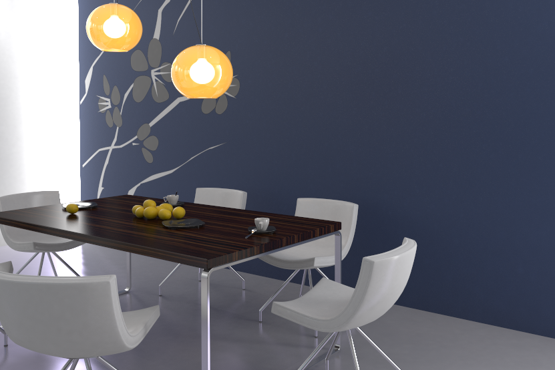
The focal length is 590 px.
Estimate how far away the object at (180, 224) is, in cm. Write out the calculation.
Edge pixels: (162, 224), (204, 222)
Physical size ≈ 24.8 cm
Apparent size = √((204 − 162)² + (224 − 222)²) = 42 px
Distance from the camera = focal length × physical size ÷ apparent size = 590 × 24.8 ÷ 42 = 348.4 cm
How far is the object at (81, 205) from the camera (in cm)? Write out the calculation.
Edge pixels: (62, 206), (97, 204)
Physical size ≈ 24.8 cm
Apparent size = √((97 − 62)² + (206 − 204)²) = 35 px
Distance from the camera = focal length × physical size ÷ apparent size = 590 × 24.8 ÷ 35 = 418.1 cm
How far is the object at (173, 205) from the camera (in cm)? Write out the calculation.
Edge pixels: (160, 204), (183, 205)
Physical size ≈ 16.2 cm
Apparent size = √((183 − 160)² + (205 − 204)²) = 23 px
Distance from the camera = focal length × physical size ÷ apparent size = 590 × 16.2 ÷ 23 = 415.6 cm
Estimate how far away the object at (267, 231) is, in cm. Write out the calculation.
Edge pixels: (247, 229), (276, 229)
Physical size ≈ 15.7 cm
Apparent size = 276 − 247 = 29 px
Distance from the camera = focal length × physical size ÷ apparent size = 590 × 15.7 ÷ 29 = 319.4 cm
